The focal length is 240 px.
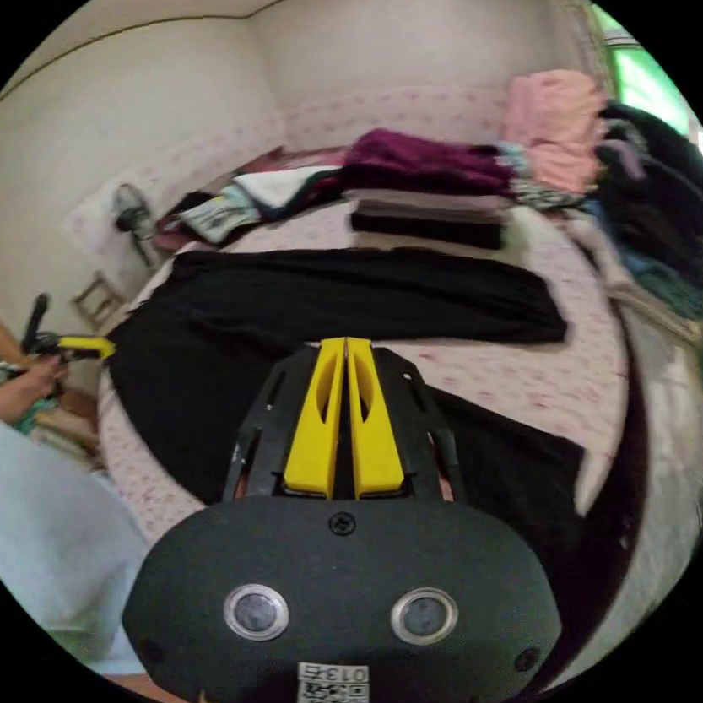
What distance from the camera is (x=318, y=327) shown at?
34.1cm

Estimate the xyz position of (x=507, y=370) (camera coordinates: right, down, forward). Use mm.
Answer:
(190, 24, 253)

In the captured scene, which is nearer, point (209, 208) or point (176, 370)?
point (176, 370)

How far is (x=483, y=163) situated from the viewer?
1.062 ft

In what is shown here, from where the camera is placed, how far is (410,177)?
13.21 inches

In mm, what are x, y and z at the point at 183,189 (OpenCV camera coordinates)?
(-1327, -1281, 1313)

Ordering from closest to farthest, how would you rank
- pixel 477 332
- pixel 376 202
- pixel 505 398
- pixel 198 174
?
1. pixel 505 398
2. pixel 477 332
3. pixel 376 202
4. pixel 198 174

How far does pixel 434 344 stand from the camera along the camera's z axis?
0.964ft

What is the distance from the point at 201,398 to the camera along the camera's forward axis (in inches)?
11.87

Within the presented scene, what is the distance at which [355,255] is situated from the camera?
1.361 feet

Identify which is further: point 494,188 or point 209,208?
point 209,208

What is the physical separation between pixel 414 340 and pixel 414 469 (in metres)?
0.253

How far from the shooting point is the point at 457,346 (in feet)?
0.937

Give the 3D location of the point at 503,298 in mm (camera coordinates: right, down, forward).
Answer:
(219, -74, 296)

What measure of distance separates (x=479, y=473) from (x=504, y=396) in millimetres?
93

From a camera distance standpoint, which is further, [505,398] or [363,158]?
[363,158]

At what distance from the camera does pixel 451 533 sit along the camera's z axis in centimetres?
4.3

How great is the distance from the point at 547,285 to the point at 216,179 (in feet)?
7.827

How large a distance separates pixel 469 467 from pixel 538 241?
1.610 ft

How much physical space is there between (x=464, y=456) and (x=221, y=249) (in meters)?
0.726

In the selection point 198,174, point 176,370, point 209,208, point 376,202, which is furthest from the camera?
point 198,174

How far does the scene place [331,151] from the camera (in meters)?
1.766

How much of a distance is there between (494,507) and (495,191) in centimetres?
43.3
